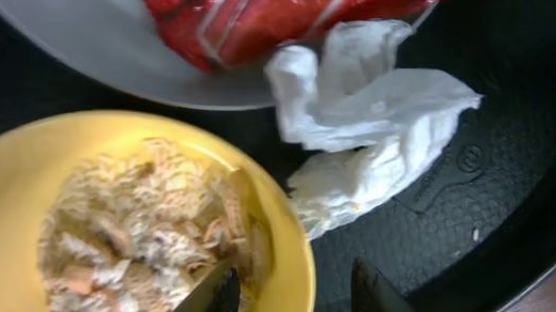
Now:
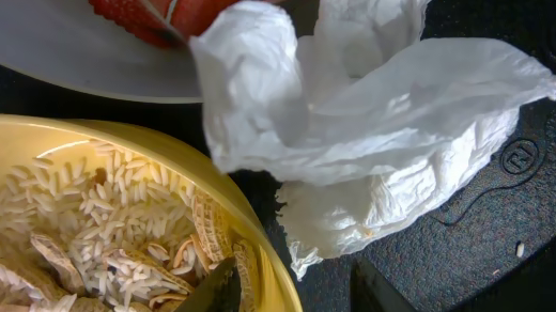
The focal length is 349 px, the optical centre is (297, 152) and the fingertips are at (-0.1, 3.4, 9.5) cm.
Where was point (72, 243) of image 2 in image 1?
[125, 220]
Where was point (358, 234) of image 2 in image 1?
[350, 209]
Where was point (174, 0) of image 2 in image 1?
[223, 38]
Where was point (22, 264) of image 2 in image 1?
[87, 236]
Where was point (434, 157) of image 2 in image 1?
[403, 148]
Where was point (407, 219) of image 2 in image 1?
[385, 196]
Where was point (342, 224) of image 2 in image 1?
[338, 201]
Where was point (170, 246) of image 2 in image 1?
[201, 225]
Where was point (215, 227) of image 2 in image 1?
[240, 207]
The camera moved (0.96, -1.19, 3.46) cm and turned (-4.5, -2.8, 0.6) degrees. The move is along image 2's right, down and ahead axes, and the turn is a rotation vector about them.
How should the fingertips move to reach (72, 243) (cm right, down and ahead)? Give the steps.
Match in image 1: (125, 220)
Lens distortion: small
With the camera's turn undone = (125, 220) rotated by (4.5, 2.8, -0.6) degrees = (148, 192)
Disparity in x = 148 - 72 = 76 px
Pixels from centre = 148 - 297 = -149 px
Depth = (focal length · move right - pixels from centre · move ahead) / disparity = (349 · 0.96 - (-149) · 3.46) / 76 = (335.04 - (-515.54)) / 76 = 850.58 / 76 = 11.2 cm
Right of the camera = (x - centre x) · depth / focal length = (72 - 297) · 11.2 / 349 = -7.2 cm
Down from the camera = (y - centre y) · depth / focal length = (243 - 152) · 11.2 / 349 = 2.9 cm
Offset = (right, down, depth) - fingertips = (-7.2, 2.9, 11.2) - (-0.1, 3.4, 9.5) = (-7.1, -0.5, 1.7) cm
Between the fingers? no
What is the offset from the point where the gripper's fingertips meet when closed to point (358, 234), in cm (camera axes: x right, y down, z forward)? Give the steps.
Match in image 1: (350, 209)
Lens distortion: small
With the camera's turn undone = (350, 209) rotated by (4.5, 2.8, -0.6) degrees = (367, 181)
Disparity in y = 181 - 234 = -53 px
Pixels from centre = 181 - 152 = 29 px
Depth = (focal length · move down - pixels from centre · move ahead) / disparity = (349 · (-1.19) - 29 · 3.46) / (-53) = (-415.31 - 100.34) / (-53) = -515.65 / (-53) = 9.7 cm
Right of the camera = (x - centre x) · depth / focal length = (358 - 297) · 9.7 / 349 = 1.7 cm
Down from the camera = (y - centre y) · depth / focal length = (234 - 152) · 9.7 / 349 = 2.3 cm
Offset = (right, down, depth) - fingertips = (1.7, 2.3, 9.7) - (-0.1, 3.4, 9.5) = (1.8, -1.1, 0.2) cm
Between the fingers? maybe
